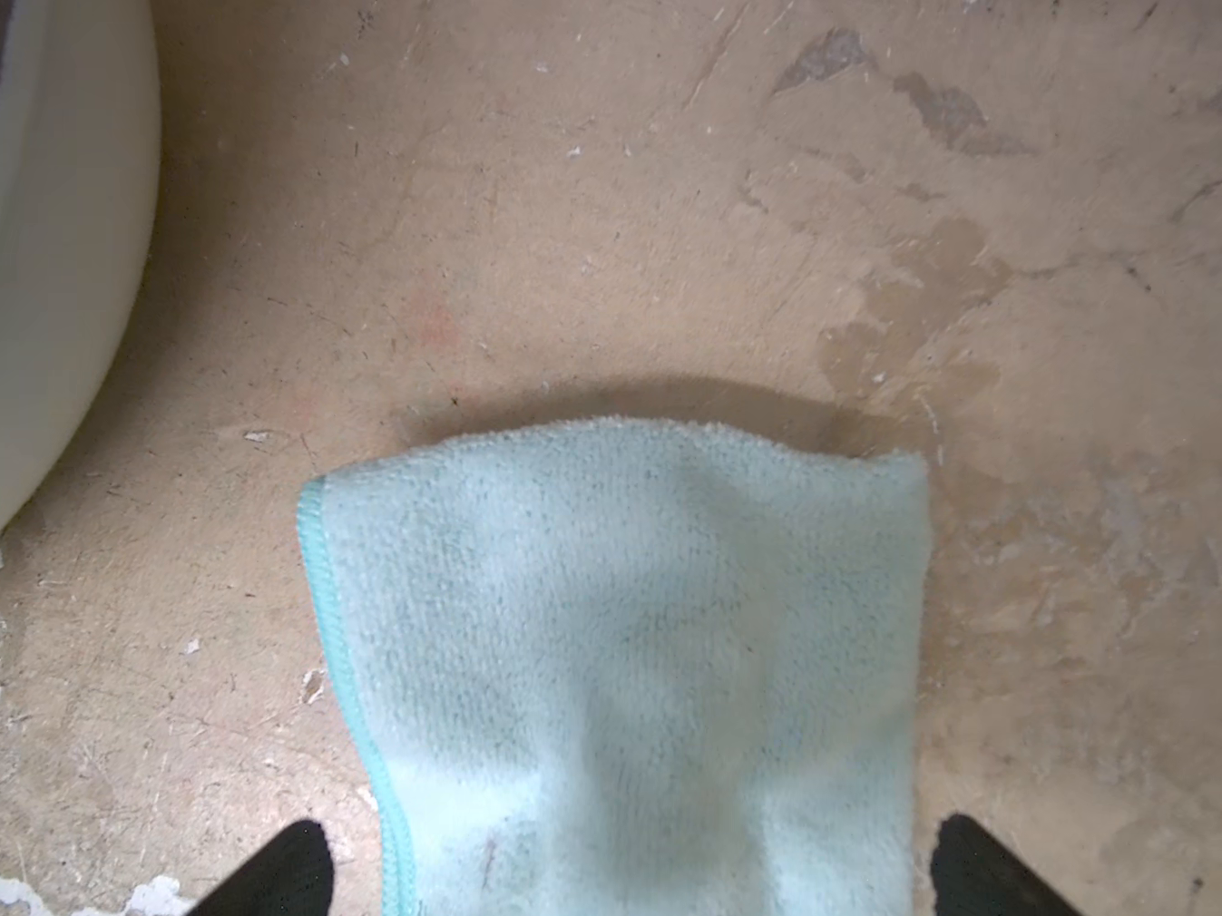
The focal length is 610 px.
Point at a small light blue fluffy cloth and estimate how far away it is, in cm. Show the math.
Location: (620, 608)
Opposite edges: (352, 735), (912, 735)
Size in pixels = 912 − 352 = 560 px
Physical size ≈ 13.6 cm
Distance from the camera = focal length × physical size / size in pixels = 610 × 13.6 / 560 = 14.8 cm
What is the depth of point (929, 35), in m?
0.18
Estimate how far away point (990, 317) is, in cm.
17.1
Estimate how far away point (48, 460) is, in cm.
15.0
